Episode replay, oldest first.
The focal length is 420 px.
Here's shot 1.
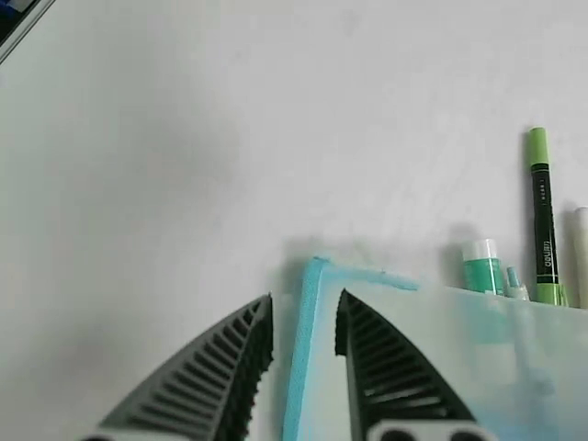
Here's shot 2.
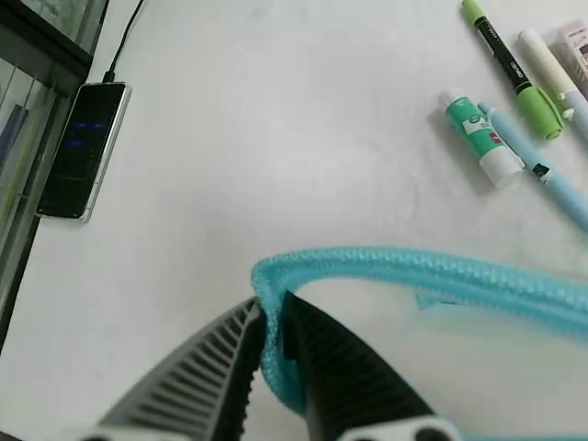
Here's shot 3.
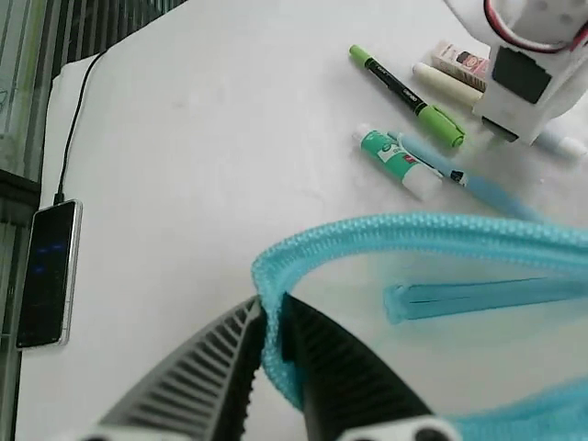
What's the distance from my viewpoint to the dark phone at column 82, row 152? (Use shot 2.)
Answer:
about 34.6 cm
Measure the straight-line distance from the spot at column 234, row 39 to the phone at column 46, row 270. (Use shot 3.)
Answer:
about 25.0 cm
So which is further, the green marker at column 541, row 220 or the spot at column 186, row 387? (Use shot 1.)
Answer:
the green marker at column 541, row 220
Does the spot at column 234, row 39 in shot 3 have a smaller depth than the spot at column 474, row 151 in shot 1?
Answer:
no
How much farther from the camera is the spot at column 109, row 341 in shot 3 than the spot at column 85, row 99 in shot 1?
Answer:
7.9 cm
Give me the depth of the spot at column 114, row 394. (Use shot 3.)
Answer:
about 33.6 cm
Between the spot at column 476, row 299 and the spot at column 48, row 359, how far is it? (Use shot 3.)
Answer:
about 34.4 cm
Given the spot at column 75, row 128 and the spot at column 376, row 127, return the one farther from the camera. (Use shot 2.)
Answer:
the spot at column 75, row 128
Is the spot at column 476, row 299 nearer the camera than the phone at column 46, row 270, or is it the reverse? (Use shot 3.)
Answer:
the spot at column 476, row 299
